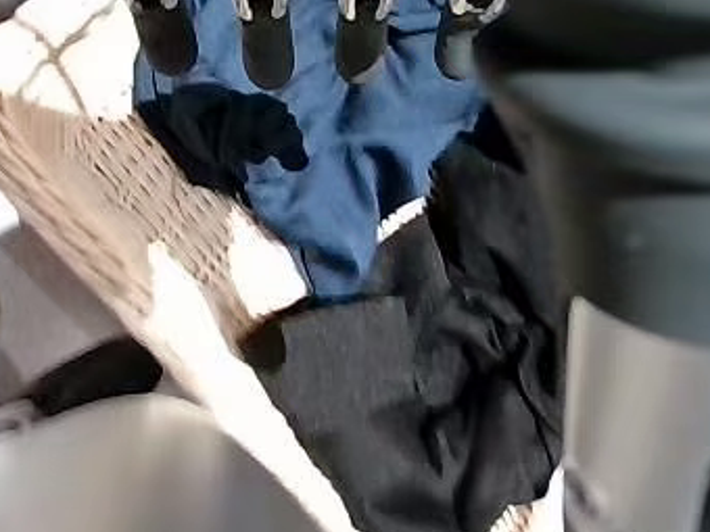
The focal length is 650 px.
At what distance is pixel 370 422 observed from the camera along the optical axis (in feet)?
0.876

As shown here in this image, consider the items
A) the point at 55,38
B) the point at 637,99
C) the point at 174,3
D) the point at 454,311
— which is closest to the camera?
the point at 637,99

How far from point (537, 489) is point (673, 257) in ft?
0.800

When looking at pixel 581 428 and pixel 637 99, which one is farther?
pixel 581 428

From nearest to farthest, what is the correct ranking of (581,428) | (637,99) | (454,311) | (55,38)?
(637,99)
(581,428)
(55,38)
(454,311)

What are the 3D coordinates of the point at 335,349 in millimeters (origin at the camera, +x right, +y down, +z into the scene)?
(-8, 33, 257)

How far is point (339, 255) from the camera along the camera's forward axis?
11.60 inches

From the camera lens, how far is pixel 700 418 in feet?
0.233

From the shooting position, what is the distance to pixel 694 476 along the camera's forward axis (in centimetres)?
7.6

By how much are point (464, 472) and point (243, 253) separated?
0.131 m

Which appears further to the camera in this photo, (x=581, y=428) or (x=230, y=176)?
(x=230, y=176)

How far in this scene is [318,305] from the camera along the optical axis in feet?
0.941

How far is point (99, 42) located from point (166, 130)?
43mm

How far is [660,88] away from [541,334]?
24.3cm

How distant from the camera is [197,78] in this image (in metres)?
0.272

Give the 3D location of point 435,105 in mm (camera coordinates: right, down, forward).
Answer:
(36, -73, 301)

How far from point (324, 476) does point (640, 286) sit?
0.221 m

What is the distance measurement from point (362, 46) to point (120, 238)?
0.115 meters

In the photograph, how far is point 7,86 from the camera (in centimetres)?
21.4

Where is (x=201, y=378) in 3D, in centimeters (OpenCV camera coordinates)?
(-5.7, 4.2, 23.9)

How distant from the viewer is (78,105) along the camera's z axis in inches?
9.44

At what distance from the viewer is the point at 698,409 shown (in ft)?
0.230

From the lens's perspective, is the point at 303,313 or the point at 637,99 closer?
the point at 637,99
